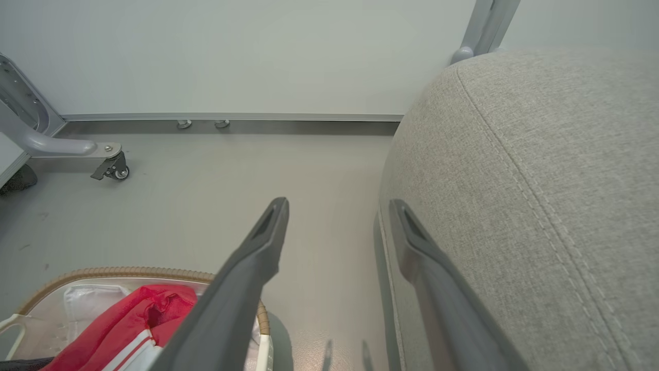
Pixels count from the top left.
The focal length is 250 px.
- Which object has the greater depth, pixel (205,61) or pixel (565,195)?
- Pixel (205,61).
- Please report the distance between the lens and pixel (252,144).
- Roughly 0.65 m.
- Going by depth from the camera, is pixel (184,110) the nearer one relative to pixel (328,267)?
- Nope.
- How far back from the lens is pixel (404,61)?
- Roughly 0.51 m.
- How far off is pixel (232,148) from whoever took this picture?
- Roughly 0.64 m.
